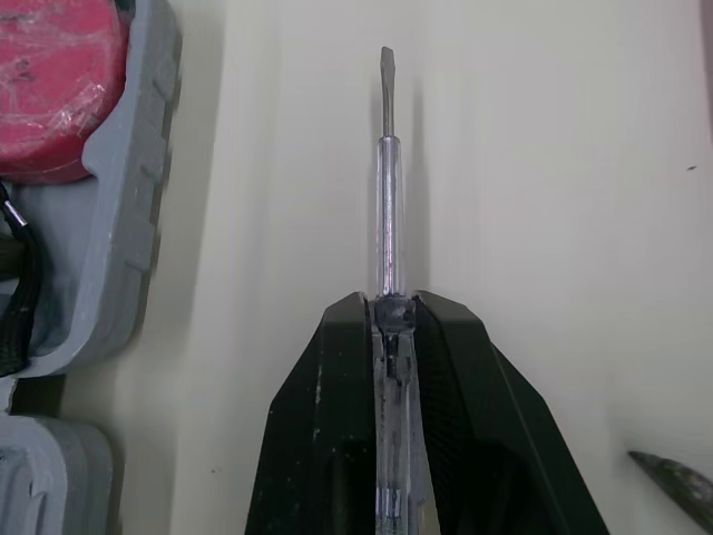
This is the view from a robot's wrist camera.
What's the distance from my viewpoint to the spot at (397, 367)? 9.9 cm
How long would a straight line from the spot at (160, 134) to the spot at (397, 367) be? 9.7 cm
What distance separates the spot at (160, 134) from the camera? 12.9 cm
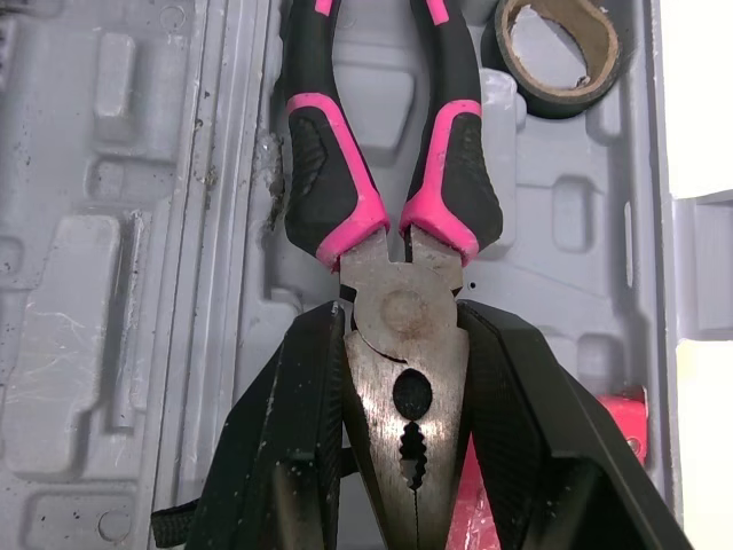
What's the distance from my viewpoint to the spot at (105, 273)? 10.9 cm
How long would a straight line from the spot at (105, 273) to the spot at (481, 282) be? 9.9 cm
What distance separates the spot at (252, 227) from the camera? 11.4 cm
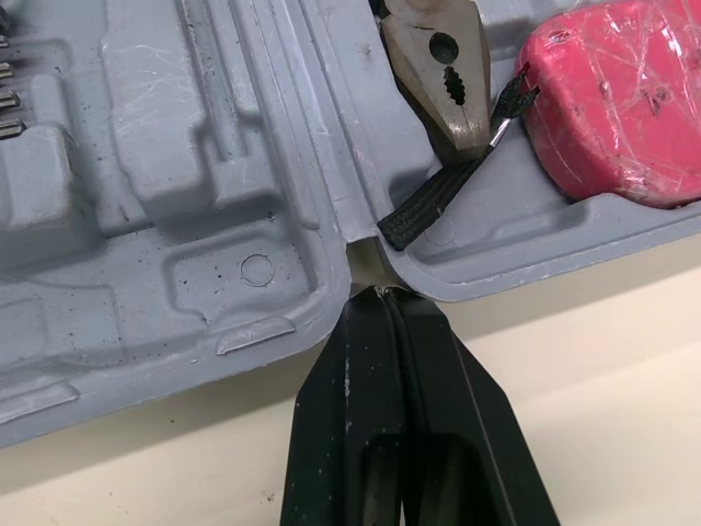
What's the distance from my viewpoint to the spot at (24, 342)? 9.6 cm
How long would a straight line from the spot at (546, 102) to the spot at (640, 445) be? 9.3 cm
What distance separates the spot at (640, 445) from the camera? 11.2 cm
